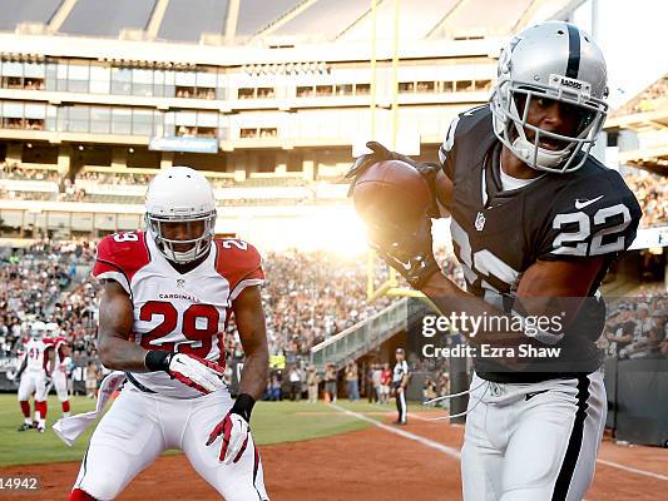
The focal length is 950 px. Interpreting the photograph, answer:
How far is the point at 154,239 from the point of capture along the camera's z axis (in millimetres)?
4453

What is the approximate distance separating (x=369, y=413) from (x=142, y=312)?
622 inches

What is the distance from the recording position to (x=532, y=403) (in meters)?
2.94

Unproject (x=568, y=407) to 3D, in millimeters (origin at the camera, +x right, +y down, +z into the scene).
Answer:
(717, 481, 2917)

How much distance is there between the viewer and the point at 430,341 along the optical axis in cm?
526

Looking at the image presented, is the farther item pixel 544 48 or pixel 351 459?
pixel 351 459

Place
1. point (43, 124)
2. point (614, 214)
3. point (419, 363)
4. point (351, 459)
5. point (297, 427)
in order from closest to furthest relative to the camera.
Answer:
point (614, 214)
point (351, 459)
point (297, 427)
point (419, 363)
point (43, 124)

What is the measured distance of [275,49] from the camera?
1974 inches

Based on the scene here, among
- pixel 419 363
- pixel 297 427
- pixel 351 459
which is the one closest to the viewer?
pixel 351 459

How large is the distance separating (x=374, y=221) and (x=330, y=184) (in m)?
45.6

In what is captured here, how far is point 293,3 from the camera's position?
52.7 m

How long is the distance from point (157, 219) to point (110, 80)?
159 feet

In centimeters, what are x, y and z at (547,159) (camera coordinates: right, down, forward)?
(61, -26, 273)

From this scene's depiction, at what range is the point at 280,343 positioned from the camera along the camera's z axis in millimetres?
27898

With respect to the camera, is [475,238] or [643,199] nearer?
[475,238]

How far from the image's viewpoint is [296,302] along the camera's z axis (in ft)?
104

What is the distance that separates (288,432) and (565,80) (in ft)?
41.4

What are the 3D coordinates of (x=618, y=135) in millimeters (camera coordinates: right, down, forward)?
(9410, -3793, 31519)

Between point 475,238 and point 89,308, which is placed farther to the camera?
point 89,308

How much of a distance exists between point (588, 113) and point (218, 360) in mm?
2359

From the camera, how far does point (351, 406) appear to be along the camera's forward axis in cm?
2319

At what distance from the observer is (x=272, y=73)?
50.4 metres

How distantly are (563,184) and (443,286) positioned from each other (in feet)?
1.65
